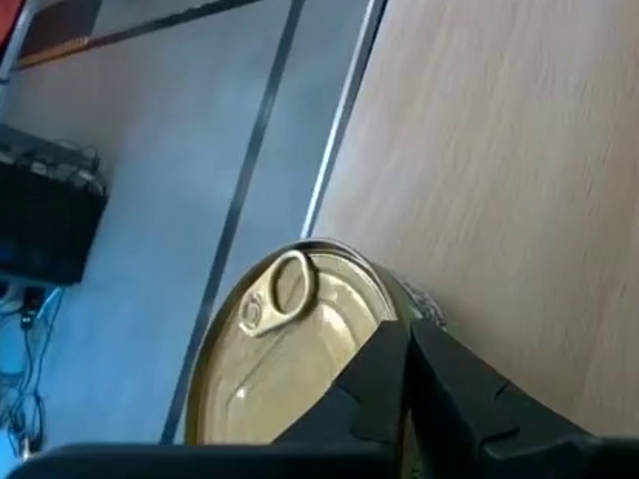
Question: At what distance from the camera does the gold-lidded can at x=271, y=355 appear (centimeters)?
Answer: 14.8 centimeters

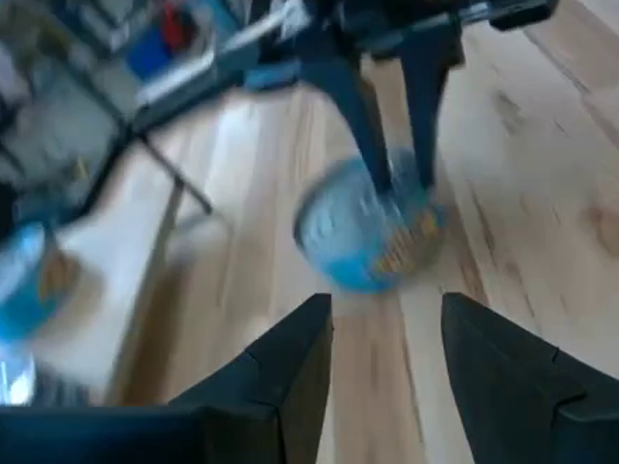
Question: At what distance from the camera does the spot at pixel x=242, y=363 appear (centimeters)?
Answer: 7.0 centimeters

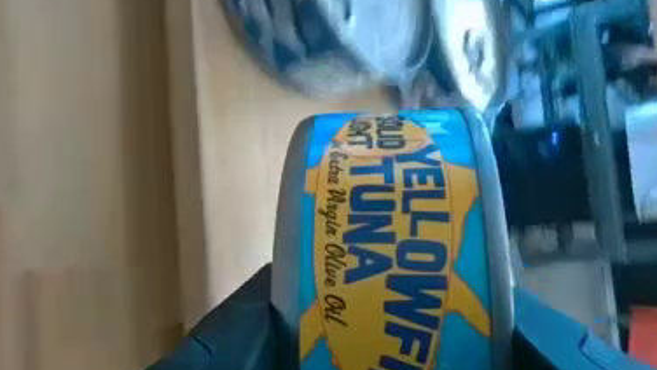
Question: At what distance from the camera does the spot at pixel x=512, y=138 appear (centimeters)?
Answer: 269.2 centimeters

